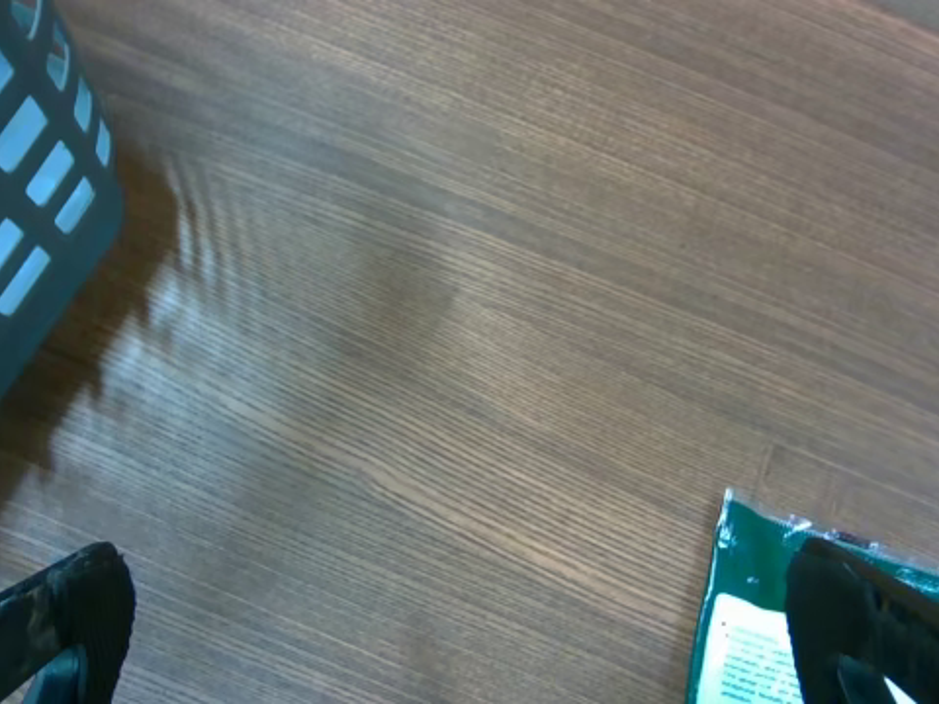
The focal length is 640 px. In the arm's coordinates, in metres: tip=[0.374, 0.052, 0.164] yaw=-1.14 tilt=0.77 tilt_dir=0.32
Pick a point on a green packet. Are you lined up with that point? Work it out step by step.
Green packet: pixel (742, 671)
Going straight down, the gripper lands at: (417, 561)
Offset right in the image: about 0.134 m
Offset up in the image: about -0.044 m
Image right, in the arm's axes = (cos(yaw), sin(yaw)) = (cos(-1.14), sin(-1.14)) = (0.418, -0.909)
Image up, in the arm's axes = (-sin(yaw), cos(yaw)) = (0.909, 0.418)
Move = offset right * image right + offset up * image up = 0.134 * (0.418, -0.909) + (-0.044) * (0.909, 0.418) = (0.016, -0.140) m
New position = tip + move = (0.374, 0.052) + (0.016, -0.140) = (0.390, -0.088) m
Distance to move = sqrt(0.016^2 + (-0.140)^2) = 0.141 m
Lined up (within 0.02 m)? 0.141 >= 0.02, so no
